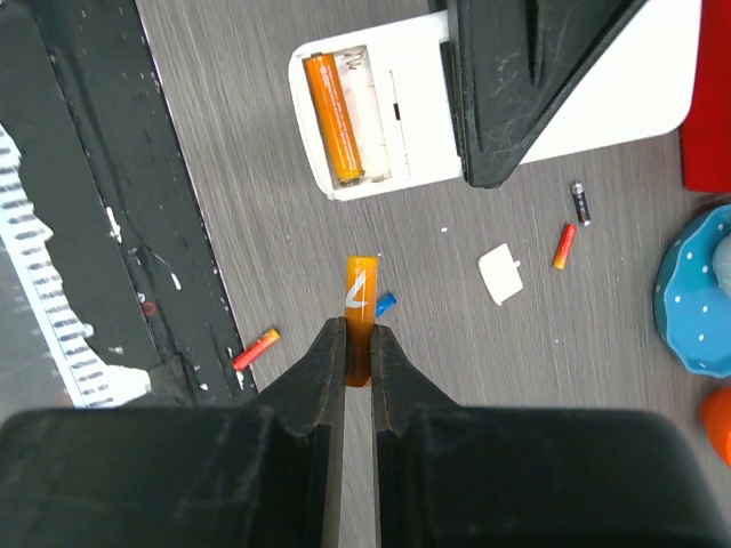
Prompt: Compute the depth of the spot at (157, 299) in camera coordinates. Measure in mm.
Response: Depth: 333 millimeters.

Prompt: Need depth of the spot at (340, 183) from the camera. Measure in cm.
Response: Roughly 16.4 centimeters from the viewpoint.

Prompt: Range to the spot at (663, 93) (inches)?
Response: About 5.7 inches from the camera.

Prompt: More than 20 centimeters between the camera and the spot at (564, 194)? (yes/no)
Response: yes

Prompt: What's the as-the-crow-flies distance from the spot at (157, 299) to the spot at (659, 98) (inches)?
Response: Around 12.8 inches.

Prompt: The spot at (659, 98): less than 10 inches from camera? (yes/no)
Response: yes

